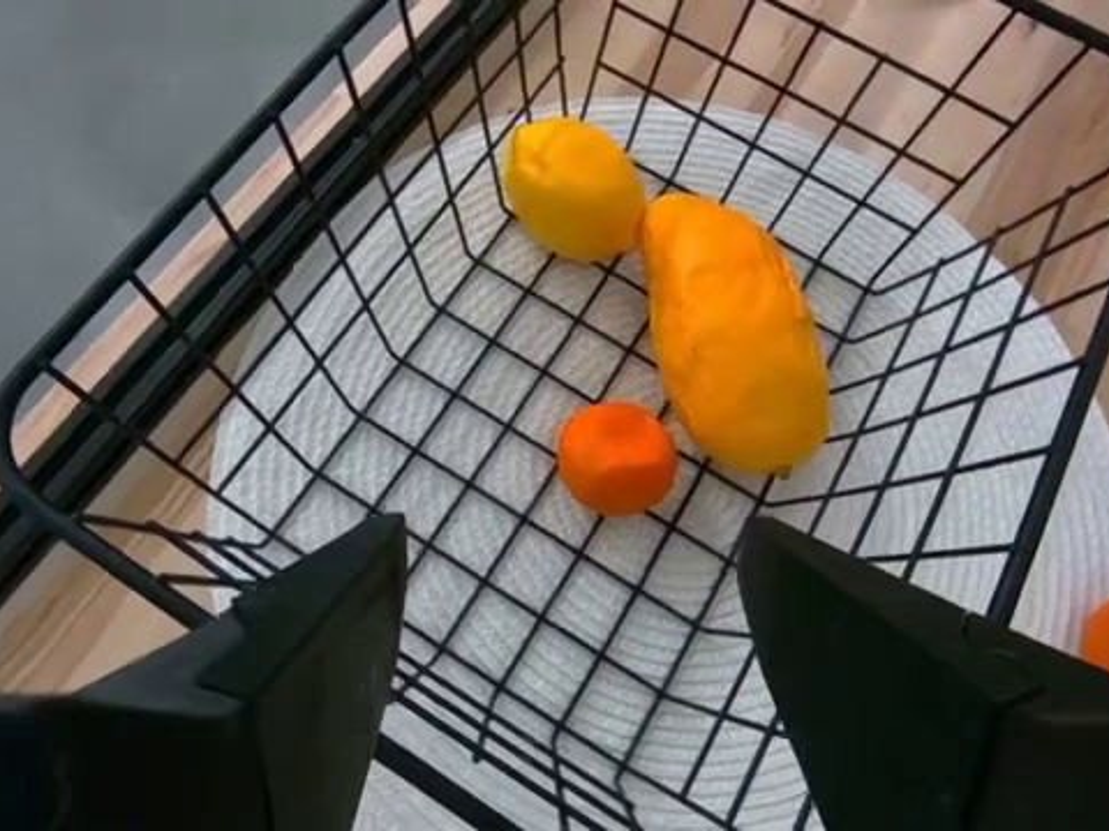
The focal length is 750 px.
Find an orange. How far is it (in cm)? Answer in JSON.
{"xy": [618, 458], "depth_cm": 26.5}
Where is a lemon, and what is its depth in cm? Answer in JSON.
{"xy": [571, 188], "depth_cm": 29.8}
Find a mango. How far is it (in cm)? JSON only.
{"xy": [735, 324], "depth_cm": 26.2}
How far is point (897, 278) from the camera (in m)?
0.342
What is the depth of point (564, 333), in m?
0.321
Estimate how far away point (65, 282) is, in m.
1.205
